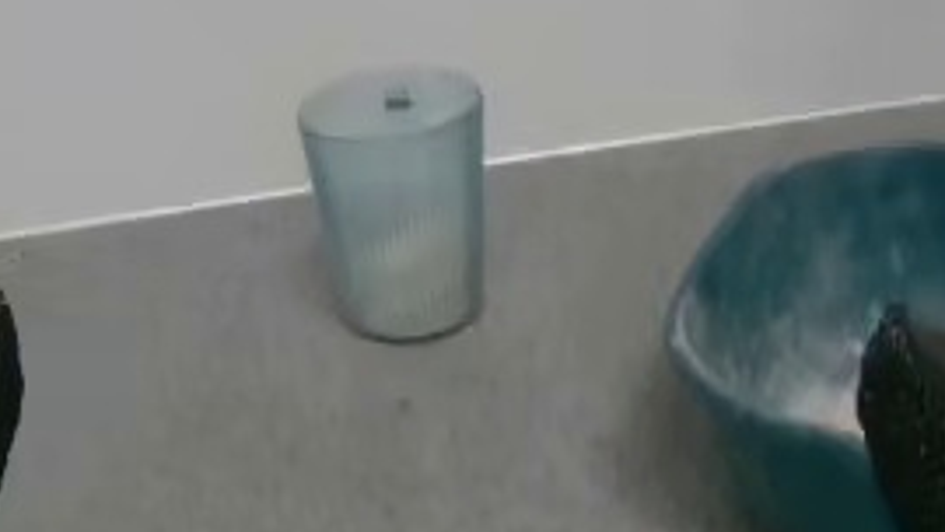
1. Looking at the cup near (397, 201), how wide is it? I need it in cm.
about 7.5 cm
